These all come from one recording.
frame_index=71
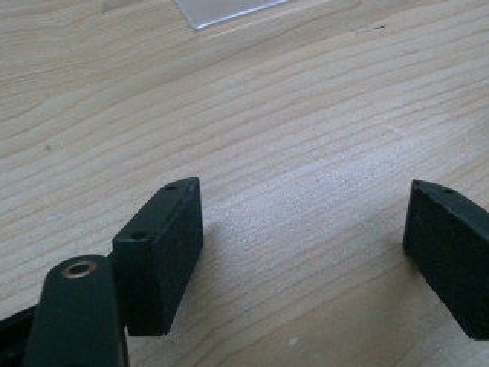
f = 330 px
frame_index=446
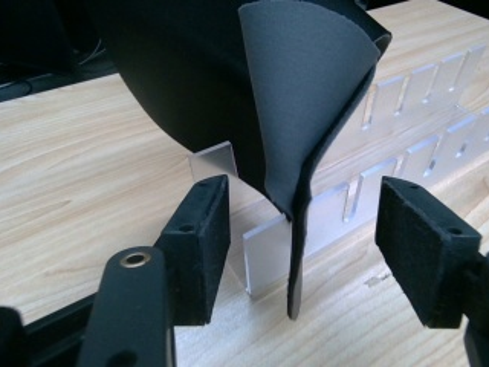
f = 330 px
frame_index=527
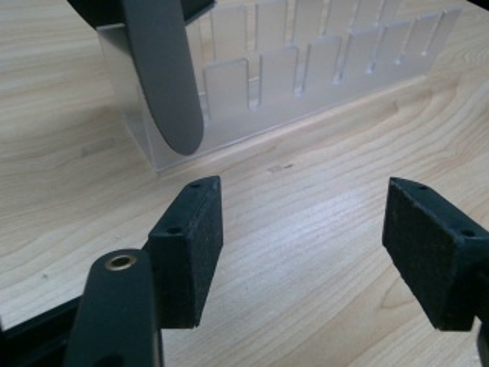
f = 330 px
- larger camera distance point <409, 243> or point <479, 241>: point <409, 243>
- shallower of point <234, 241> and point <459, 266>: point <459, 266>
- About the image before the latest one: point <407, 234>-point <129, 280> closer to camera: point <129, 280>
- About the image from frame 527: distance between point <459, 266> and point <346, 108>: 30.6 cm
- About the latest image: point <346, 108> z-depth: 35.2 cm
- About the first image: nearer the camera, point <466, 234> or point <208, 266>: point <466, 234>
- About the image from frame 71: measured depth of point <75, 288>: 6.4 cm
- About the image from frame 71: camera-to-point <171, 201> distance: 9.2 cm
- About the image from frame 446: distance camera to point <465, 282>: 6.9 cm
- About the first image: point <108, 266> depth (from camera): 7.2 cm
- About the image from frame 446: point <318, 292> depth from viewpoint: 23.8 cm
